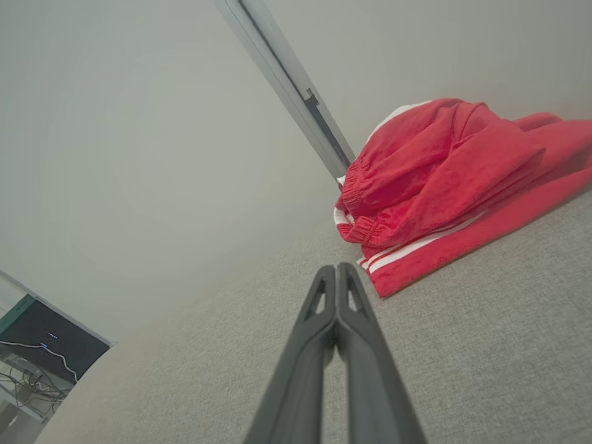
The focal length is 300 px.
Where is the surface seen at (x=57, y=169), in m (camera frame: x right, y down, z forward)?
(-0.534, -0.115, 0.745)

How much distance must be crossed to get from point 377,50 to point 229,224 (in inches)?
19.29

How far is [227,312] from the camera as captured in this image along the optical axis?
15.52 inches

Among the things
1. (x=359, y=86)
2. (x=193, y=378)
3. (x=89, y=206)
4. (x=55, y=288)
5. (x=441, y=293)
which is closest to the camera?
(x=441, y=293)

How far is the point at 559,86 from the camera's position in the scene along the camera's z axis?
529 mm

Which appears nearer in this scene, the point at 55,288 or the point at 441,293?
the point at 441,293

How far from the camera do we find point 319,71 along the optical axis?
598 mm

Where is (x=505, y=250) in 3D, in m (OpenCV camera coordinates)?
(0.146, 0.019, 0.194)

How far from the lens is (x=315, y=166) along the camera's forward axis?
67.6 centimetres

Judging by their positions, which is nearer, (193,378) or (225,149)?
(193,378)

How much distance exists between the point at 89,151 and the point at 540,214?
2.702ft

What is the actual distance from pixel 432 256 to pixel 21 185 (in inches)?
36.55

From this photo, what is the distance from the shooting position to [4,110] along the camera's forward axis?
27.12 inches

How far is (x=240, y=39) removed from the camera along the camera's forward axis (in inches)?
23.28

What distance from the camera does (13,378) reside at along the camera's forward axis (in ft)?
4.62

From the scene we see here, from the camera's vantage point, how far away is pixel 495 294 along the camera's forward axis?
0.574 feet

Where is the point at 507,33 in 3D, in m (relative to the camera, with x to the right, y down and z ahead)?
(0.372, -0.335, 0.511)

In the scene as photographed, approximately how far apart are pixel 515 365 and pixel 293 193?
0.60 meters

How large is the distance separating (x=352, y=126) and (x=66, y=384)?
1.66 meters

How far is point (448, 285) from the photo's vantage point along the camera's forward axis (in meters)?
0.20

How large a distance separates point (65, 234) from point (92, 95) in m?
0.38

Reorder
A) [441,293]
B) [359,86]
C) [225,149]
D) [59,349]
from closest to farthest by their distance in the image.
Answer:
[441,293], [359,86], [225,149], [59,349]

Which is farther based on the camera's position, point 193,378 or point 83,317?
point 83,317
